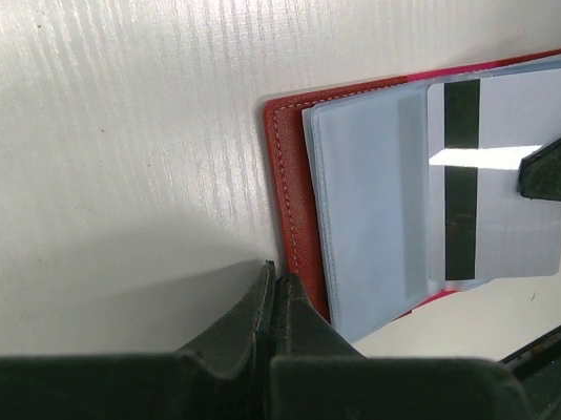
1. Out of point column 3, row 88 and point column 329, row 259, which one is the farther away?
(a) point column 3, row 88 (b) point column 329, row 259
(b)
2. Out of point column 268, row 150 and point column 38, row 224, which one is the farther away?
(a) point column 38, row 224 (b) point column 268, row 150
(b)
3. Find the depth of point column 298, row 81.
(a) 13.6 cm (b) 26.0 cm
(a)
4. Can you tell how far point column 231, row 222 is from the camera?
(a) 13.9 cm (b) 29.3 cm (c) 6.6 cm
(a)
5. Give me the depth of point column 358, row 121.
(a) 47.7 cm (b) 14.0 cm (c) 7.6 cm (d) 25.9 cm
(b)
6. Straight-line distance, point column 358, row 121 to point column 3, row 88?
(a) 15.9 cm (b) 10.1 cm
(b)
7. How far do you reckon point column 268, row 150 is from point column 298, row 81?
2.5 cm
